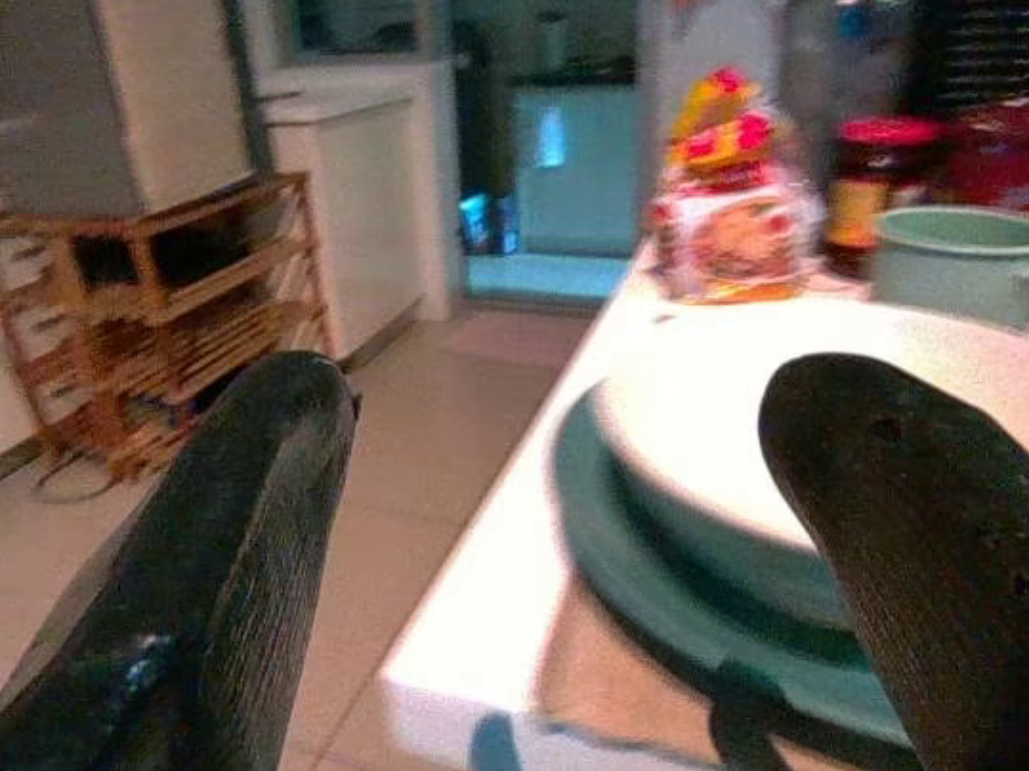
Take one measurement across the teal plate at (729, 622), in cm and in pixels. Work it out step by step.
True size ≈ 12.4 cm
Edge pixels: (556, 465), (848, 729)
Size in the image = √((848 − 556)² + (729 − 465)²) = 394 px
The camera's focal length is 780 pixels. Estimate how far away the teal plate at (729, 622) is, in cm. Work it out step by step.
Depth = focal length × true size ÷ size in the image = 780 × 12.4 ÷ 394 = 24.5 cm
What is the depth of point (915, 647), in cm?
7.5
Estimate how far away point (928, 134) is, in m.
0.501
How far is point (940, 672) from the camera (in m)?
0.072
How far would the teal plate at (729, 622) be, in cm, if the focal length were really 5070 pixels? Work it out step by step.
Depth = focal length × true size ÷ size in the image = 5070 × 12.4 ÷ 394 = 159.6 cm
